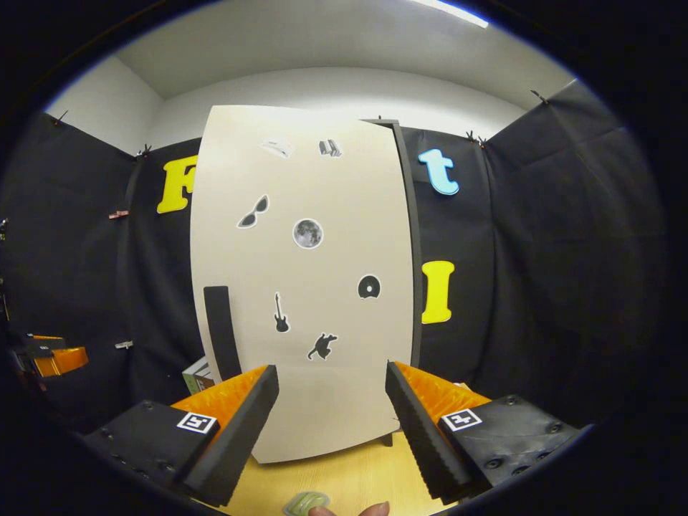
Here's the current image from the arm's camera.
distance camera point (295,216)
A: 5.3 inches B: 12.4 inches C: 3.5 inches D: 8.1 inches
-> B: 12.4 inches
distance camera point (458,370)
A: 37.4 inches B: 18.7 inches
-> A: 37.4 inches
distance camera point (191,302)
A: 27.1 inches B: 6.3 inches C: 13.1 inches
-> A: 27.1 inches
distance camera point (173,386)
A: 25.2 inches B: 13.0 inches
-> A: 25.2 inches
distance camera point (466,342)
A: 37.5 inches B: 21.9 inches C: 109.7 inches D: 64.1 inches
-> A: 37.5 inches
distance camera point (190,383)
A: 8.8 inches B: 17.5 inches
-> B: 17.5 inches
